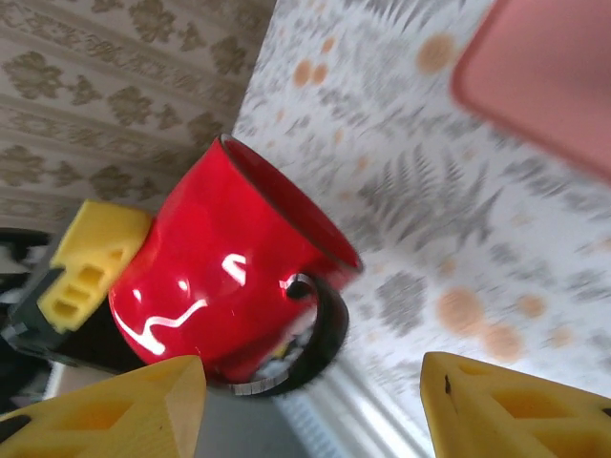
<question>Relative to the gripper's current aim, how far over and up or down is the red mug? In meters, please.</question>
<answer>0.027 m left, then 0.012 m up</answer>
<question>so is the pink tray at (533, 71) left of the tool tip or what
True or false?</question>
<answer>False</answer>
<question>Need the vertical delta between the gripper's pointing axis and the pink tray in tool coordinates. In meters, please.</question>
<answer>0.061 m up</answer>
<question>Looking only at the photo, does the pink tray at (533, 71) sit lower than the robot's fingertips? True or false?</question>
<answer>False</answer>
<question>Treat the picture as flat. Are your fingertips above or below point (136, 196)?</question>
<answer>Below</answer>
